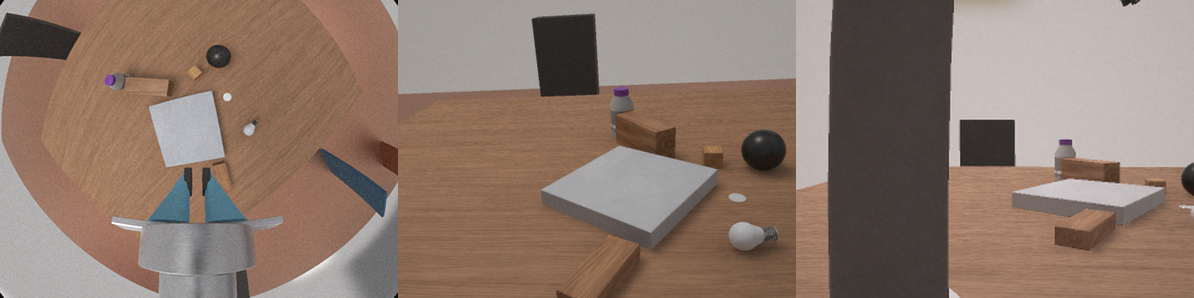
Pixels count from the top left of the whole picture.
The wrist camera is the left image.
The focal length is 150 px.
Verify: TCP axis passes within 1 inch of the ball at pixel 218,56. no
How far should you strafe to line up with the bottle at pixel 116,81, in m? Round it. left by 0.21 metres
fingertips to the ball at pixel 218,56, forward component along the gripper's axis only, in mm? 306 millimetres
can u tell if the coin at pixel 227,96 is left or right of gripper right
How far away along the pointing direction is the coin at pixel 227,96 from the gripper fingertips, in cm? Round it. 31 centimetres
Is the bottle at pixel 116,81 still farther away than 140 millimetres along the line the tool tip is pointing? yes
